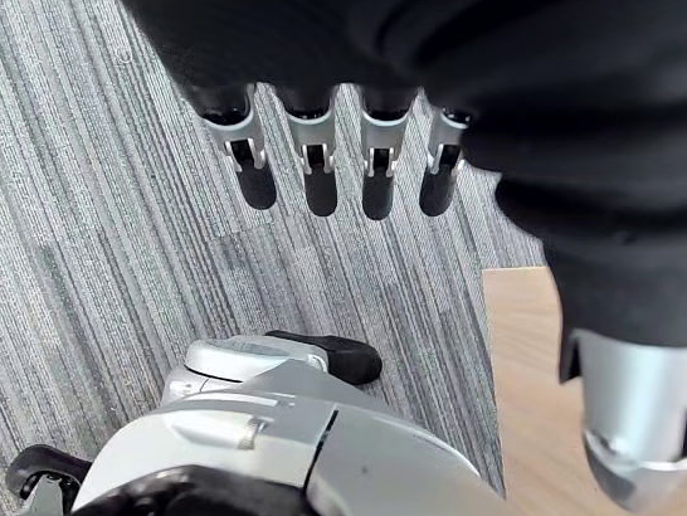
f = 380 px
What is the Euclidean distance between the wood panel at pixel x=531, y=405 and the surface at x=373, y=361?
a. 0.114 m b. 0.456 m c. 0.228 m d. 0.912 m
c.
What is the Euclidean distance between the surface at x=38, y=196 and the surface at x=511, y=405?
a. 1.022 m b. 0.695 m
b.
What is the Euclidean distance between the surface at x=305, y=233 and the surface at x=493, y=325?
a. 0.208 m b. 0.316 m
b.
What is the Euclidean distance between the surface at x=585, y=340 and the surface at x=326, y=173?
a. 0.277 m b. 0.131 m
b.
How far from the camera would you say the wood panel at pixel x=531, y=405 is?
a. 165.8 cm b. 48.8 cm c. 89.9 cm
b.
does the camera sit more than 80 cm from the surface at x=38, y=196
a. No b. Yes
a.
